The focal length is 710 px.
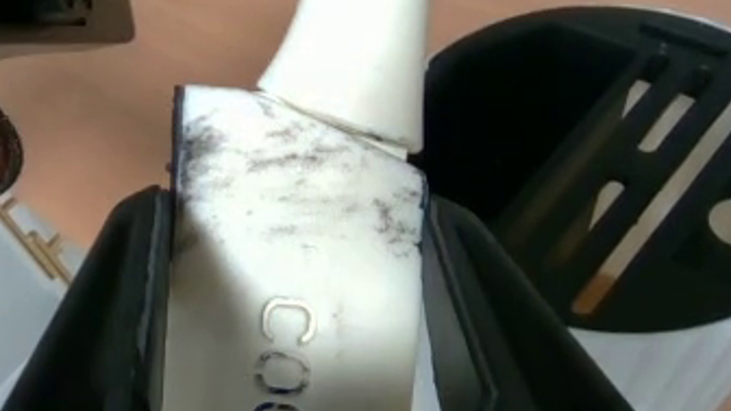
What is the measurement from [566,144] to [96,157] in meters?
0.408

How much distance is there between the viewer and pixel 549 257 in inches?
9.33

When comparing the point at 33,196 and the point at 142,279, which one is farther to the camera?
the point at 33,196

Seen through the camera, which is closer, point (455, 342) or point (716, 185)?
point (455, 342)

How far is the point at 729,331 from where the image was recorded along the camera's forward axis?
0.755 feet

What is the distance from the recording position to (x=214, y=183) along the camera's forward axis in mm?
121

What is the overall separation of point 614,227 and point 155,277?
178 millimetres

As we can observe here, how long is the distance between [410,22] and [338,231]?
3.9cm

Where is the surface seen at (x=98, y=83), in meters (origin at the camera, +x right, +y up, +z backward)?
(-0.240, 0.110, -0.612)

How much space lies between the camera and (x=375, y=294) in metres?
0.123

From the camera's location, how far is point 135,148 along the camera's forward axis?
55.2cm

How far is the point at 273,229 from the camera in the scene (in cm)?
12.1

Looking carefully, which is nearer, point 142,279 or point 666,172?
point 142,279

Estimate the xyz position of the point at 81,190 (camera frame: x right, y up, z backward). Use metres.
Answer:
(-0.223, 0.012, -0.530)

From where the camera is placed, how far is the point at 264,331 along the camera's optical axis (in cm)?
11.8

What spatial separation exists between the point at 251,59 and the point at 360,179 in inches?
19.84

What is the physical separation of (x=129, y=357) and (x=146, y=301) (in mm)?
12

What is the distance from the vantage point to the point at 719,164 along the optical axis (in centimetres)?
25.7

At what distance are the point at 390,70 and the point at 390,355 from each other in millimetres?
50

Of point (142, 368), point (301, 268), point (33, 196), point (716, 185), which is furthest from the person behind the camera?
point (33, 196)

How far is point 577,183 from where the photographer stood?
0.256 m

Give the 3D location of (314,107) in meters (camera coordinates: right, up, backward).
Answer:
(-0.009, 0.017, -0.126)

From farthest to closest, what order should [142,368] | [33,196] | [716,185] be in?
[33,196] > [716,185] > [142,368]
